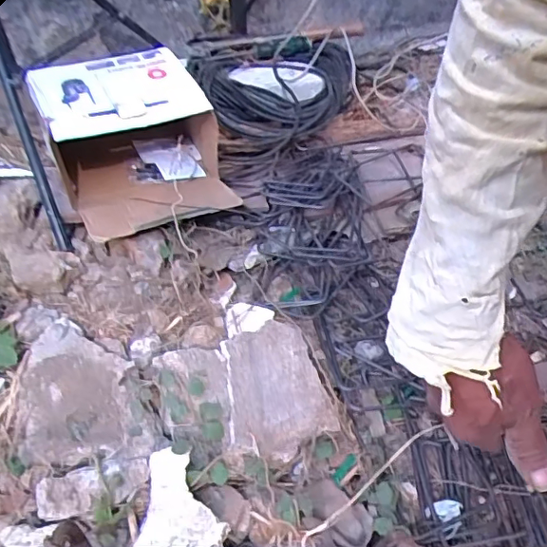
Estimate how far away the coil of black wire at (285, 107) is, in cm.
97.9
